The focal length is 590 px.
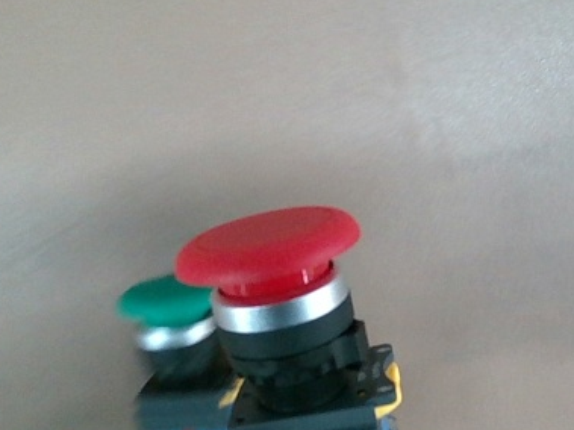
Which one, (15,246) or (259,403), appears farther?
(15,246)

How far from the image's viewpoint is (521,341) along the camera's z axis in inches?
8.95

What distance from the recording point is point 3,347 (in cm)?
25.1

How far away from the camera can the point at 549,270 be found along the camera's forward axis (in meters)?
0.223

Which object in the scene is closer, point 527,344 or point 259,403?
point 259,403

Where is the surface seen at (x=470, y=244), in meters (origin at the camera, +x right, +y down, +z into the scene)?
(0.073, 0.012, 0.225)

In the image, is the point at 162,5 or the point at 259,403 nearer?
the point at 259,403

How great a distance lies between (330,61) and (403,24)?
30mm

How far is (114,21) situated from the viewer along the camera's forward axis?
23.1cm

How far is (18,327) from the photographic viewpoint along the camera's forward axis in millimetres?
250

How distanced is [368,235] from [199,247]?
0.113m

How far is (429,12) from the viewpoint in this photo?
218 millimetres

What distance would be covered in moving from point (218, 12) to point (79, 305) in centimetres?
12.6

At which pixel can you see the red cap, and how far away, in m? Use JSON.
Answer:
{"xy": [271, 249], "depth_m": 0.120}

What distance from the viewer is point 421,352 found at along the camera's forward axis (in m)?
0.232

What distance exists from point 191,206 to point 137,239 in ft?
0.084

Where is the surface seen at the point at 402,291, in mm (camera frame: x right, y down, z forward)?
(46, 31, 230)

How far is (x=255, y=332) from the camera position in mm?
119
